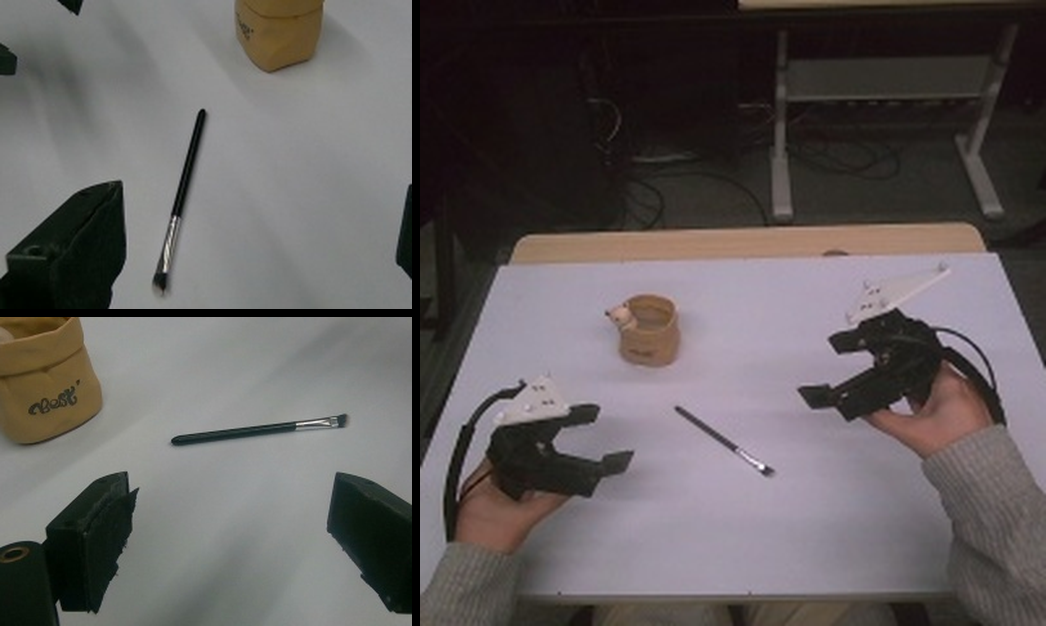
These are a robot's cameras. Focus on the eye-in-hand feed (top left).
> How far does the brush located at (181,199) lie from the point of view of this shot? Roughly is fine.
11in
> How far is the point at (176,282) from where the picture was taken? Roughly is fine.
10in
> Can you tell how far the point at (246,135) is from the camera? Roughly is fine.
12in
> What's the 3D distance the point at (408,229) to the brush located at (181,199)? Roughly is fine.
8in
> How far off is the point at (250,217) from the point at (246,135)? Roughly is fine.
3in
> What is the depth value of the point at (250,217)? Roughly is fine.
10in
